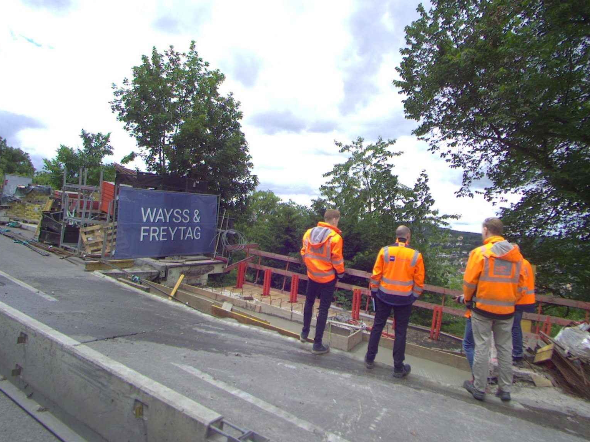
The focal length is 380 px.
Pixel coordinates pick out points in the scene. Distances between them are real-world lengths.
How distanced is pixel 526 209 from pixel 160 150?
49.4ft

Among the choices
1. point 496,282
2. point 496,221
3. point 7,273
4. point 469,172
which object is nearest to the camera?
point 496,282

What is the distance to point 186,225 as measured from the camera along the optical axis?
11.1 meters

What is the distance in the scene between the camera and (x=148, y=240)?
10177 mm

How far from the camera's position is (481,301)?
4084mm

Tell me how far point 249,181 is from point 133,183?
5.71m

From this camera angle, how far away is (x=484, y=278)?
4068mm

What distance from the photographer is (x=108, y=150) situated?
75.6 ft

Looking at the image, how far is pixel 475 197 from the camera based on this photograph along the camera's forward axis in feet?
37.9

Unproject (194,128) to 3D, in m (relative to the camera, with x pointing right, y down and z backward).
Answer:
(-3.79, -3.35, -14.30)

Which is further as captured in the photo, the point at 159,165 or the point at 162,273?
the point at 159,165

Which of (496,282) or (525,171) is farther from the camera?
(525,171)

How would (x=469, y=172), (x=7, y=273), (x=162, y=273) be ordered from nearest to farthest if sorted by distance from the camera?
1. (x=7, y=273)
2. (x=162, y=273)
3. (x=469, y=172)

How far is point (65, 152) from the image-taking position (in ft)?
73.6

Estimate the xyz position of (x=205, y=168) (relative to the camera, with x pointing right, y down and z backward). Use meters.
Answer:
(-3.68, -2.05, -15.45)

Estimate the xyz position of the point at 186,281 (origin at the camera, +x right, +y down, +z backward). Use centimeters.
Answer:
(-304, 164, -1058)

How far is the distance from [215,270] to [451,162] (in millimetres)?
7826

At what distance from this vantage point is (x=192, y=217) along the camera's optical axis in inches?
446

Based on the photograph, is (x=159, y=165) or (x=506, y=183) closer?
(x=506, y=183)

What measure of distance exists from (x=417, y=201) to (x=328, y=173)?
4.22 meters

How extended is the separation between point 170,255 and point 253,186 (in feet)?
20.7

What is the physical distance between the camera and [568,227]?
1290cm

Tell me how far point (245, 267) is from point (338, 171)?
16.9 feet
